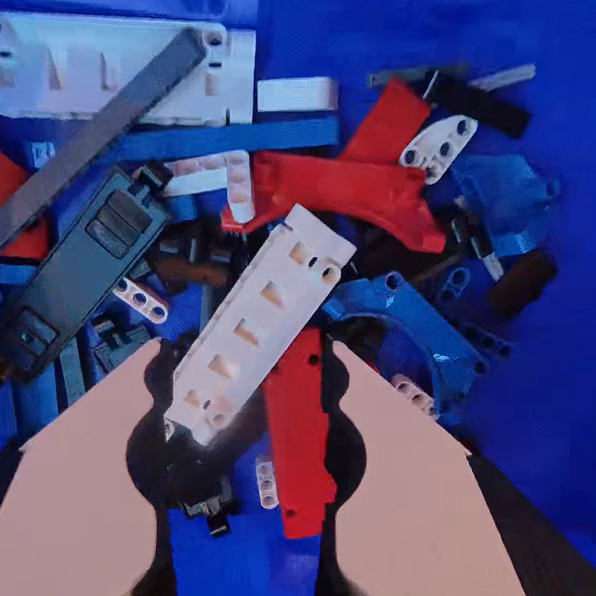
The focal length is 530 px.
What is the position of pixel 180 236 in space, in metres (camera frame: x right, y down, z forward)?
(-0.042, -0.019, 0.185)

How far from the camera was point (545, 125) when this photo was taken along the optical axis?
19.8 centimetres

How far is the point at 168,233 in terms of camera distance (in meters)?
0.19

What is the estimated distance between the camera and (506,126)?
19.1cm

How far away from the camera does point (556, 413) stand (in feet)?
0.74

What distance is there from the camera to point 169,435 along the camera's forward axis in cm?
18.7

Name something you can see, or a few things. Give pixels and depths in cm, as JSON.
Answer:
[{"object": "long white panel", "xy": [259, 318], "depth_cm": 17.3}, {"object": "red panel", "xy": [300, 440], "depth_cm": 19.0}]

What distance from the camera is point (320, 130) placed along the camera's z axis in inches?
7.19

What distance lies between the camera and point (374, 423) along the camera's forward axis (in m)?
0.10

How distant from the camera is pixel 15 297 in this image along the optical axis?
178 mm

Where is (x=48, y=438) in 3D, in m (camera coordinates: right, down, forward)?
(-0.046, 0.026, 0.089)
